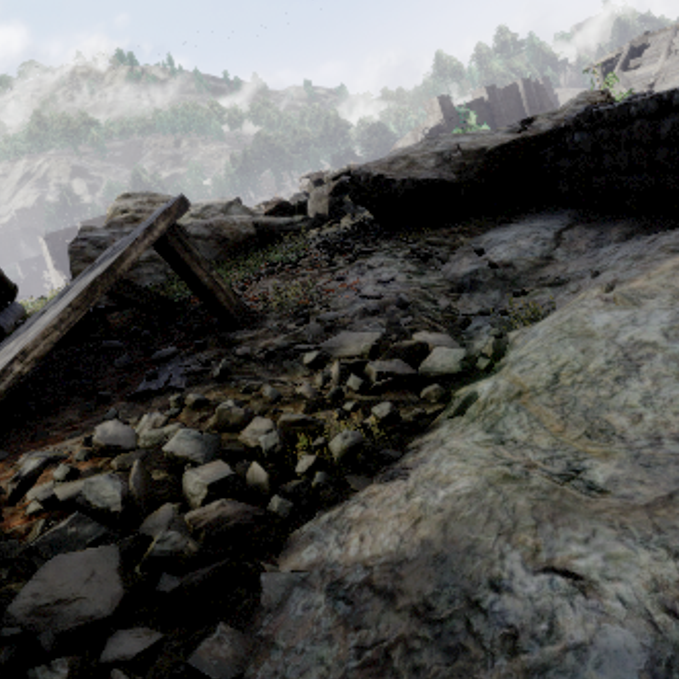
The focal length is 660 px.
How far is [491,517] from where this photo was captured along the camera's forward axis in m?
1.75

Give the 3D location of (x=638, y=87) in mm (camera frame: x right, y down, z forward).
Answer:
(14727, -12694, 32435)

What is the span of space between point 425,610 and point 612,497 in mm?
524

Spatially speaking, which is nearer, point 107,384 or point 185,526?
point 185,526

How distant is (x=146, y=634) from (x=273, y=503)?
1.65ft

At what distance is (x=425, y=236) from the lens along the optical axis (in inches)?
224

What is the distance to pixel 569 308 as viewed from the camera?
324 centimetres

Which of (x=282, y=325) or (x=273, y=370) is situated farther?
(x=282, y=325)

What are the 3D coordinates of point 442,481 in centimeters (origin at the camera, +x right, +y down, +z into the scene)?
(28, 38, 202)

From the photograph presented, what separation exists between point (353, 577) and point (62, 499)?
41.1 inches

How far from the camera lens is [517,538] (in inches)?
64.3

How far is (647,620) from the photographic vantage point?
1.28 m

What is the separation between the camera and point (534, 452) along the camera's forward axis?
2.05 meters

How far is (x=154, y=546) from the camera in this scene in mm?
1778

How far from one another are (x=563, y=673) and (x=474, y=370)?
187 cm

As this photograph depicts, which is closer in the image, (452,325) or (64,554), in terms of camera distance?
(64,554)

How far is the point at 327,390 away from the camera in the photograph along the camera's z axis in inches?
119

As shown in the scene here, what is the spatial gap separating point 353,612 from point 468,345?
7.02 ft

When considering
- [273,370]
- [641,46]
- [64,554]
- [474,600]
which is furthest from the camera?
[641,46]

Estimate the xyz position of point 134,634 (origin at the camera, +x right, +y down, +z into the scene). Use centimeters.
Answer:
(-48, 65, 159)

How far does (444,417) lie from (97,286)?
1845 mm

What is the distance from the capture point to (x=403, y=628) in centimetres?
149

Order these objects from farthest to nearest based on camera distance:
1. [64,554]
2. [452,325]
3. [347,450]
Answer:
[452,325]
[347,450]
[64,554]
